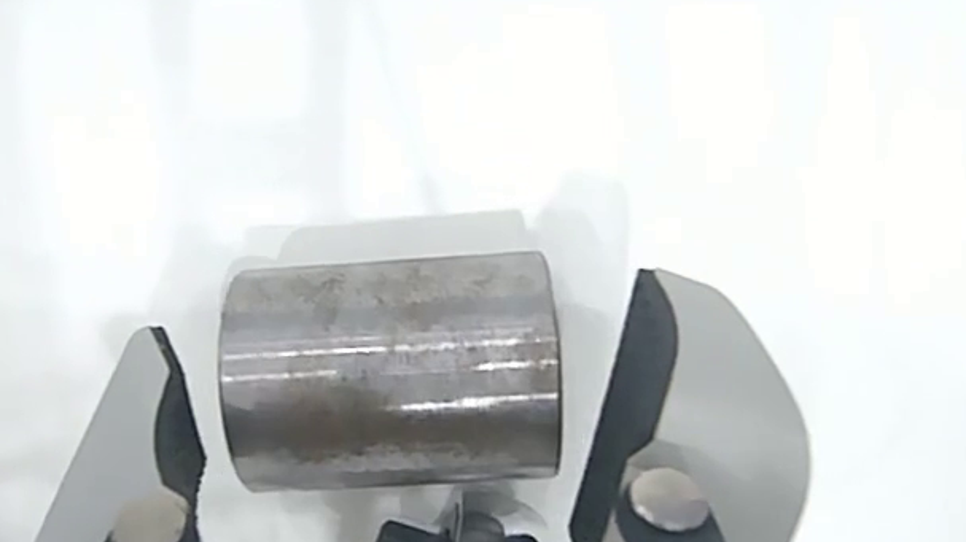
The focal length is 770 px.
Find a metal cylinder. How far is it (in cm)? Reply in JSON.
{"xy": [392, 372], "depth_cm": 11.7}
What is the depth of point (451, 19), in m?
0.12
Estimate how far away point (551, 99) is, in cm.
12.9
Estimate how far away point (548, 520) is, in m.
0.16
